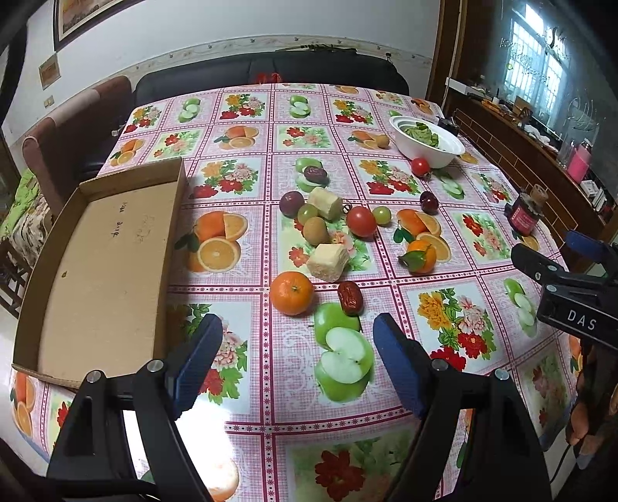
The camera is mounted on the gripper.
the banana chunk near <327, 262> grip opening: 3.0 centimetres
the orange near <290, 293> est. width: 3.4 centimetres
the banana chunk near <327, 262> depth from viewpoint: 20.5 centimetres
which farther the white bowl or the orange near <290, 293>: The white bowl
